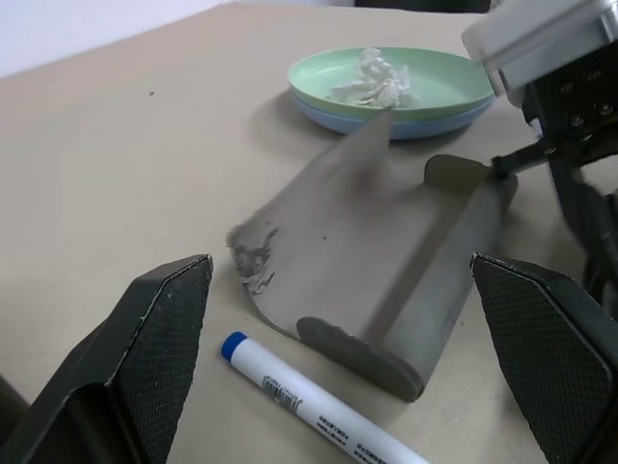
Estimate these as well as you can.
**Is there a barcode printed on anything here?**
Yes, on the pen.

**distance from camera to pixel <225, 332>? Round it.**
0.18 meters

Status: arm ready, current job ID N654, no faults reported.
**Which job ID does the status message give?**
N654

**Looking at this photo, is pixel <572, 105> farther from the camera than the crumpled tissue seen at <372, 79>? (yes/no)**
no

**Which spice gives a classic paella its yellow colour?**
Saffron

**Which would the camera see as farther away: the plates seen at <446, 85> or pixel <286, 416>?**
the plates seen at <446, 85>

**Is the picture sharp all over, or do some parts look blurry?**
Some parts look blurry, such as the raised flap of the grey object, while the pen's barcode is fairly clear.

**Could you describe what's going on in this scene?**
A grey, open, tray-like object with raised sides lies on a pale tabletop, with a white pen with a blue cap in front of it. Behind it, a green dish holding crumpled white paper sits on top of a blue one. Black gripper fingers frame the view, and another mechanical arm reaches in from the right.

